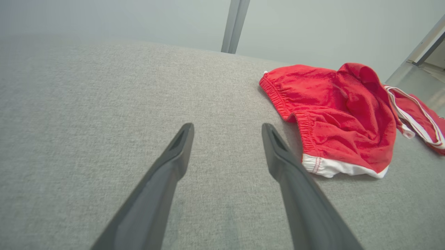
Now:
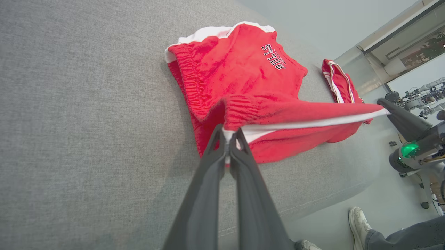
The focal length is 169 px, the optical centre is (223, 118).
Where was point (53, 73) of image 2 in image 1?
[117, 162]
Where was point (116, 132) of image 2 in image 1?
[172, 215]
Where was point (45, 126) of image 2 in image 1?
[109, 216]
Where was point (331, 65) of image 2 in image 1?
[389, 90]
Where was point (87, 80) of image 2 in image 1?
[145, 163]
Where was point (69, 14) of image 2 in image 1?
[130, 109]
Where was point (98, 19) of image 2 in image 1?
[152, 108]
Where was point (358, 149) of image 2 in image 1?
out of view
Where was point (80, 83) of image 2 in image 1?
[139, 168]
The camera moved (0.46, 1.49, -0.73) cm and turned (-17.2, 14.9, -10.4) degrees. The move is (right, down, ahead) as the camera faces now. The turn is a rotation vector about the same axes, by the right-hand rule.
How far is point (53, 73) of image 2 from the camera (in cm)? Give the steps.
Match in image 1: (117, 162)
Lens distortion: too large to triangulate
Estimated depth ≈ 13.8 cm
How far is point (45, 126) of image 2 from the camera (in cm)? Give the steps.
Match in image 1: (109, 216)
Lens distortion: too large to triangulate
Estimated depth ≈ 12.5 cm
